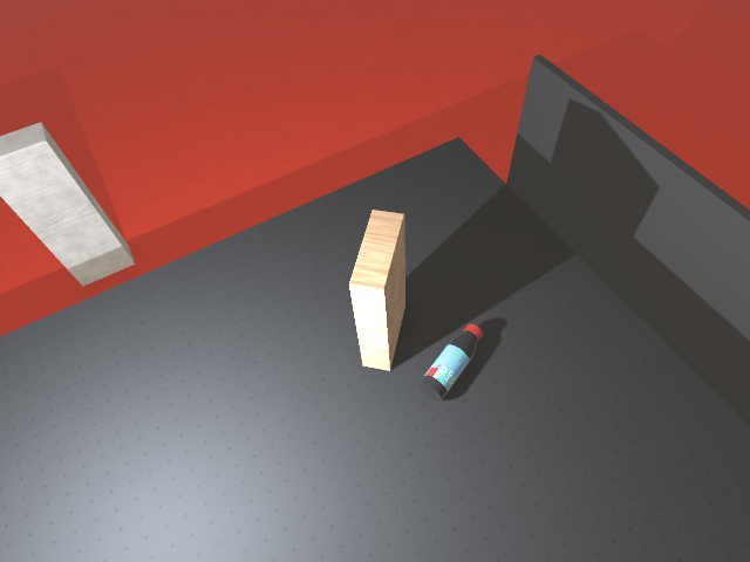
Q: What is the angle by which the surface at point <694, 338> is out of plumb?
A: 0°.
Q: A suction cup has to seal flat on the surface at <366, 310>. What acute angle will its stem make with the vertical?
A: 90°.
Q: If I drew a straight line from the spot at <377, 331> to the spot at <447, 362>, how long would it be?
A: 13.3 centimeters.
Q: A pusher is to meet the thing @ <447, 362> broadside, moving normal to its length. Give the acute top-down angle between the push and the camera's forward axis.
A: 53°.
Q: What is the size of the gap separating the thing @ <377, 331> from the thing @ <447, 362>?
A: 5.5 centimeters.
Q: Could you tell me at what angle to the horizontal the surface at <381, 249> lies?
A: 0°.
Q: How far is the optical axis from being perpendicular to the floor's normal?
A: 55°.
